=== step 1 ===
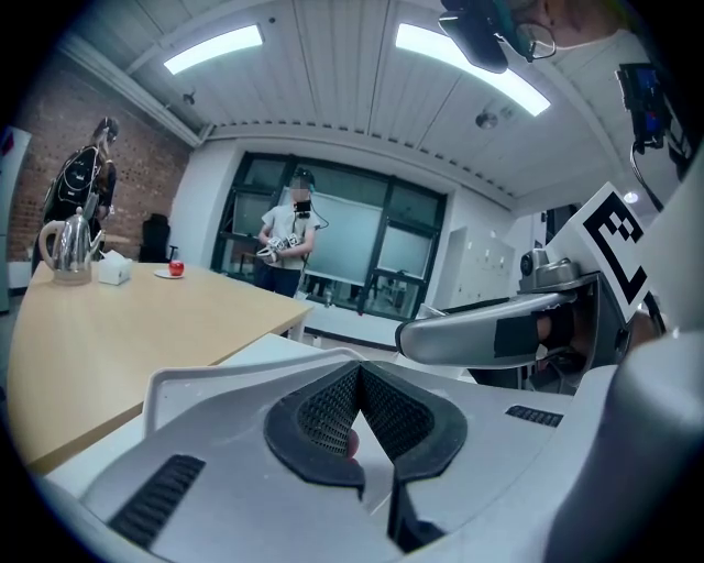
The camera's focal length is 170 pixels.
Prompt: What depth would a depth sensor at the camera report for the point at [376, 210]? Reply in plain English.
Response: The camera is 7.9 ft from the point at [376, 210].

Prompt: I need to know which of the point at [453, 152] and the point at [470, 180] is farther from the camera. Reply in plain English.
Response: Probably the point at [470, 180].

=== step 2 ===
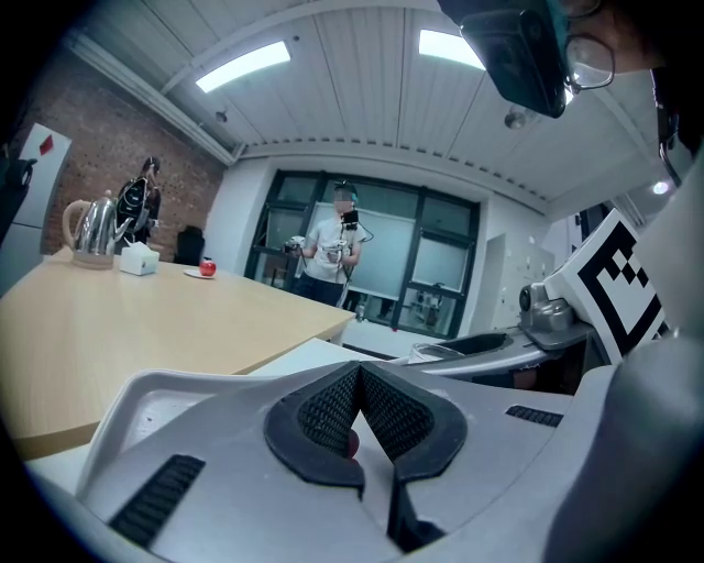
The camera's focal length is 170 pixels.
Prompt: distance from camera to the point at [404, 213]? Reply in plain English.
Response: Estimated at 7.8 ft.

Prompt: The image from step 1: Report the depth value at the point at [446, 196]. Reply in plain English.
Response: It's 7.8 ft away.

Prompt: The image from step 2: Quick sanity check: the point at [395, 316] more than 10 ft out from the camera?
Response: no

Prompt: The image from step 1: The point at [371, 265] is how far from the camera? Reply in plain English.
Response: Close to 7.9 ft.

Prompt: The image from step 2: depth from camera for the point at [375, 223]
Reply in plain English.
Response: It's 7.8 ft away.

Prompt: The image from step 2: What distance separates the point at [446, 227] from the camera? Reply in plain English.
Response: Close to 7.5 ft.

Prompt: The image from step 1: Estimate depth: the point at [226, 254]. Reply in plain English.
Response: Close to 7.7 ft.

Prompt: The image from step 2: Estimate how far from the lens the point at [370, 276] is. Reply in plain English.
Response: Roughly 7.7 ft from the viewpoint.

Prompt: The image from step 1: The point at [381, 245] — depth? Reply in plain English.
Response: The camera is 7.9 ft from the point at [381, 245].

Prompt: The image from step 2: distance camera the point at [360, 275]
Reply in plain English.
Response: That's 7.8 ft.

